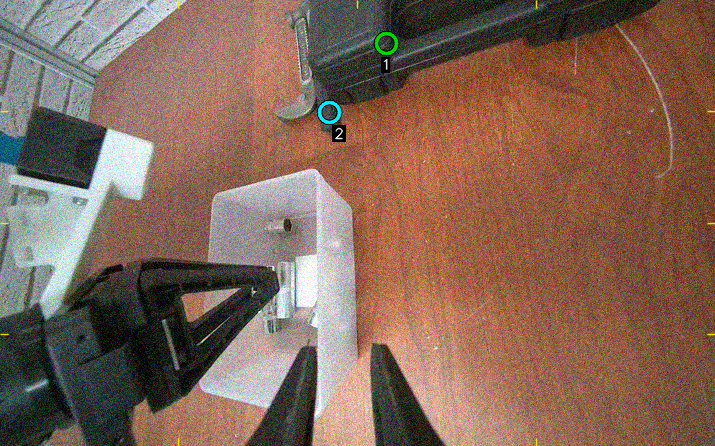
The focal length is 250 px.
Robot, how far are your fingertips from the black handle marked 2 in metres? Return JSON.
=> {"answer_m": 0.221}
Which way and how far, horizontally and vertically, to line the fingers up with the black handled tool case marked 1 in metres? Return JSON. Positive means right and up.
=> {"right_m": 0.028, "up_m": 0.114}
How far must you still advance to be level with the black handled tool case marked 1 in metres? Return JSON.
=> {"answer_m": 0.156}
